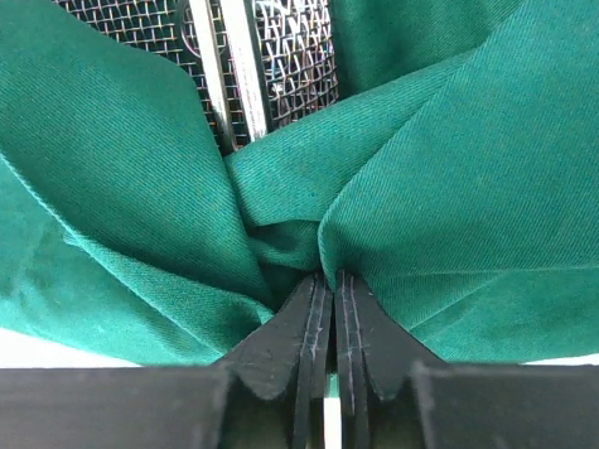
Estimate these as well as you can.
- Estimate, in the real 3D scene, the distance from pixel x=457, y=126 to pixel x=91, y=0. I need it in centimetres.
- Approximately 17.5 cm.
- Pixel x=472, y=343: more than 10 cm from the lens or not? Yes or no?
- Yes.
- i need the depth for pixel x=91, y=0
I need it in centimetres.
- Approximately 21.5 cm.
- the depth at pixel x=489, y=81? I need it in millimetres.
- Approximately 118 mm.
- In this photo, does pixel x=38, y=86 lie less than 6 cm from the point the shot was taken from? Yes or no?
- No.
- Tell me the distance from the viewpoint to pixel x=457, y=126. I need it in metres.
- Approximately 0.119 m.
